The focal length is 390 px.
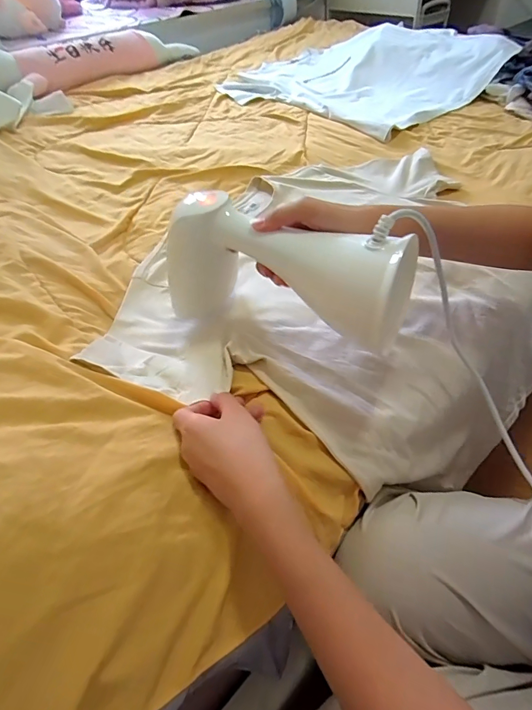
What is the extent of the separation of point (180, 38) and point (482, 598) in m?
1.707

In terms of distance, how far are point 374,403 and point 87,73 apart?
4.386 ft

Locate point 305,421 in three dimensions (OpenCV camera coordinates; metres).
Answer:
(0.041, 0.063, 0.397)

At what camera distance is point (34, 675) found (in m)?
0.261

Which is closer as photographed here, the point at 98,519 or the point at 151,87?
the point at 98,519

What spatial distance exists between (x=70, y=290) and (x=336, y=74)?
1057mm

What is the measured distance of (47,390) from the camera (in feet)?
1.135

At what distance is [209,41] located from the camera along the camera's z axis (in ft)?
4.511

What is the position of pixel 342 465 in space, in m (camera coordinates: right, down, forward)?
(0.074, 0.102, 0.384)

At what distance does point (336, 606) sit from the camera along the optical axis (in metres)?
0.265

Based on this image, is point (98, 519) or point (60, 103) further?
point (60, 103)

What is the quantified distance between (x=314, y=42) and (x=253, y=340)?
1449 millimetres

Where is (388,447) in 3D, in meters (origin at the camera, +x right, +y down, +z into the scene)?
(0.126, 0.091, 0.404)

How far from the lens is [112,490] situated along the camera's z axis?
1.017 ft

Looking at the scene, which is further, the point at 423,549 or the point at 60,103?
the point at 60,103

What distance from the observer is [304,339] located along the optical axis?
0.462 meters

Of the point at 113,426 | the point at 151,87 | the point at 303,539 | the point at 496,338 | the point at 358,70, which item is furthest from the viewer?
the point at 151,87

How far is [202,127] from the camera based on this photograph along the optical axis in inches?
35.55

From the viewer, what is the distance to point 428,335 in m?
0.465

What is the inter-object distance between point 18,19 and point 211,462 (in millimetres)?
1627

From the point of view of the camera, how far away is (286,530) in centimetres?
28.9

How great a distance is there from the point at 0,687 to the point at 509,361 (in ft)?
1.953

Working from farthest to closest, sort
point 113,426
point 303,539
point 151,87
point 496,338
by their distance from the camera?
point 151,87, point 496,338, point 113,426, point 303,539
